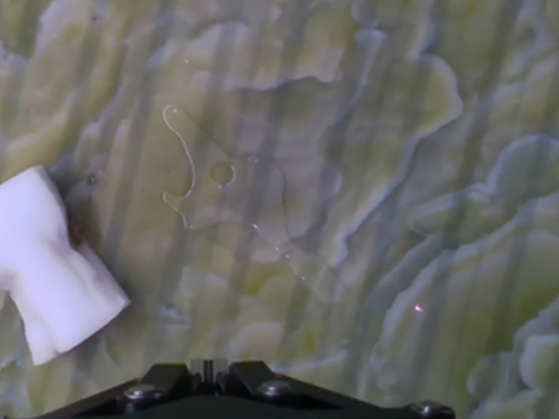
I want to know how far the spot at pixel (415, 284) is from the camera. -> 433 mm
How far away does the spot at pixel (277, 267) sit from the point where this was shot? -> 427 mm
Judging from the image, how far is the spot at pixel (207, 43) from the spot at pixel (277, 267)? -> 142 mm
